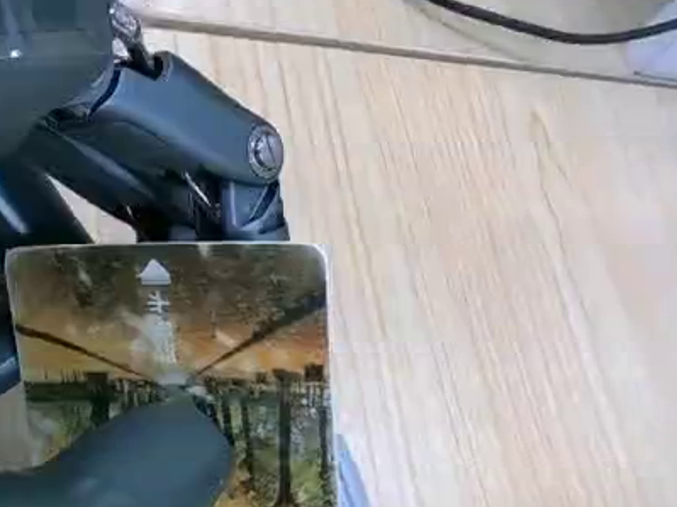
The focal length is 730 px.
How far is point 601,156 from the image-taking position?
0.308 metres

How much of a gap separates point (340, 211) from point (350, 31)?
79 mm

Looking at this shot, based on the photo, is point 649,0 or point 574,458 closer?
point 574,458

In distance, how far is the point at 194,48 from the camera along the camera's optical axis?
9.25 inches

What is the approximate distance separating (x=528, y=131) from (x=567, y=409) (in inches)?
4.40

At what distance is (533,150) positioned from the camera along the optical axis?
11.41 inches

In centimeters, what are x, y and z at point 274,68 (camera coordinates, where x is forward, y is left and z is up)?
(24.8, 2.2, 6.2)

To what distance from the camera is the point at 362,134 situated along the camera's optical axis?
0.252 m

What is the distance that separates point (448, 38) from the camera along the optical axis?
0.295 m

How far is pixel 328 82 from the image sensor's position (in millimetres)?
256

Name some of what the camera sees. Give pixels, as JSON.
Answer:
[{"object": "card", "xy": [268, 468]}]

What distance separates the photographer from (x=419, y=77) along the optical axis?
0.279 m

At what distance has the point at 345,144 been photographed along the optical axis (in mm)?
246

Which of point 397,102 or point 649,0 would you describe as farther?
point 649,0

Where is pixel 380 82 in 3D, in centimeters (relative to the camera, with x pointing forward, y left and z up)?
(26.8, -1.4, 6.0)

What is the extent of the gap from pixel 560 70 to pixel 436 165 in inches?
3.75

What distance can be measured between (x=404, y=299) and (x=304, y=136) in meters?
0.062
